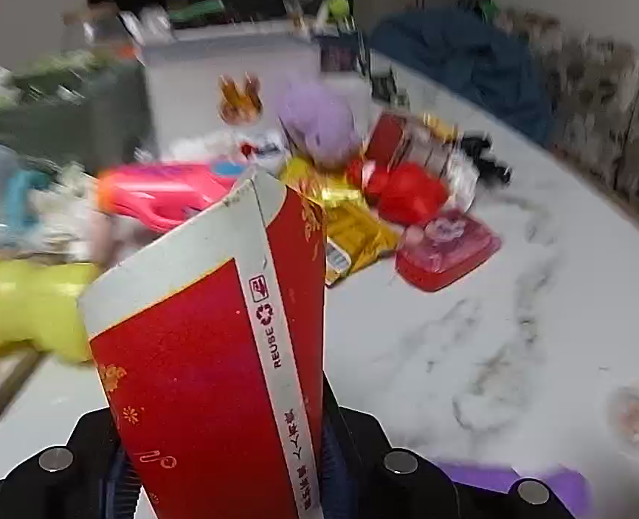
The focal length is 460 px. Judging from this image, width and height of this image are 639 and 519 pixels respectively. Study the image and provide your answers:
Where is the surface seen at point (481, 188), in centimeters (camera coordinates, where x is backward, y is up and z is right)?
(-41.3, 6.7, 15.7)

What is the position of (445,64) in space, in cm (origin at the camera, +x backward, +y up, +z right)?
(-134.3, 62.2, 43.0)

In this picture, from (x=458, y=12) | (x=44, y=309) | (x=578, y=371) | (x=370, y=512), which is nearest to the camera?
(x=370, y=512)

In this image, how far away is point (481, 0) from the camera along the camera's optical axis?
5.844ft

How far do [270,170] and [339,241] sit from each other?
11.3cm

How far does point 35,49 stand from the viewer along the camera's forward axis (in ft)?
7.600

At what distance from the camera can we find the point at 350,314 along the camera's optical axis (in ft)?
0.892

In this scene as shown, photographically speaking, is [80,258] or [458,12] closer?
[80,258]

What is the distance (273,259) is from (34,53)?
3196mm

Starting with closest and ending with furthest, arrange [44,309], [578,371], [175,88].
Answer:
[44,309] → [578,371] → [175,88]

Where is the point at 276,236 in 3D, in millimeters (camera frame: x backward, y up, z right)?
(-83, 4, -8)

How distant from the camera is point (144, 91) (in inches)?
15.25

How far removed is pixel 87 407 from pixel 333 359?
0.134 m

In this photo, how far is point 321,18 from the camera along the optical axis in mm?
524

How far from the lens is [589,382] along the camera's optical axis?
0.772 ft

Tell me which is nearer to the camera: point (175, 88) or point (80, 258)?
point (80, 258)

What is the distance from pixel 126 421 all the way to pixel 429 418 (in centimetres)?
17.5

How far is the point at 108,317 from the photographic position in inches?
2.85

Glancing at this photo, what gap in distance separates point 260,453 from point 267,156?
13.31 inches

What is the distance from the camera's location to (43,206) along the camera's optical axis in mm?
284

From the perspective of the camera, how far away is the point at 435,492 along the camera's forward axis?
0.070 metres

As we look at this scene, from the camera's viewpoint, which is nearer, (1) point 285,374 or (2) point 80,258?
(1) point 285,374

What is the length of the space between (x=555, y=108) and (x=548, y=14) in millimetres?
453
